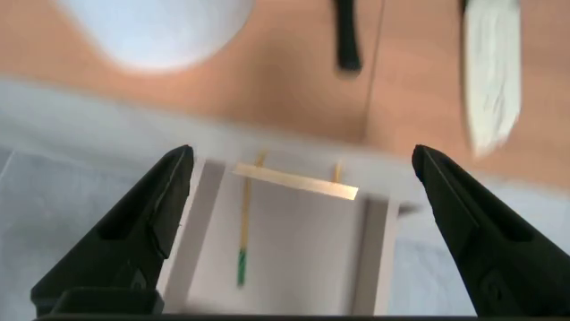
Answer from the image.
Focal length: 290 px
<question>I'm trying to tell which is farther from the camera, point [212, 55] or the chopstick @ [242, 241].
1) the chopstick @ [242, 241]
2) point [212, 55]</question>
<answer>1) the chopstick @ [242, 241]</answer>
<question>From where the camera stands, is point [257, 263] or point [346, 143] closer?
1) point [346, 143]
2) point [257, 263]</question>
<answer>1) point [346, 143]</answer>
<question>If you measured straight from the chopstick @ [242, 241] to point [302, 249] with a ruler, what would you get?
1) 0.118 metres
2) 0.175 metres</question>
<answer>1) 0.118 metres</answer>
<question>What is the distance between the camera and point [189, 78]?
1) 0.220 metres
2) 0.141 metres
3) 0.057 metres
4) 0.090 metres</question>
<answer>1) 0.220 metres</answer>
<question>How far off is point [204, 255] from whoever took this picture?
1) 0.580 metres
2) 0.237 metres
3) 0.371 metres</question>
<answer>1) 0.580 metres</answer>
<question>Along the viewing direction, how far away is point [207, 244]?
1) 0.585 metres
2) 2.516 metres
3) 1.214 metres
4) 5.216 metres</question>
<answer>1) 0.585 metres</answer>
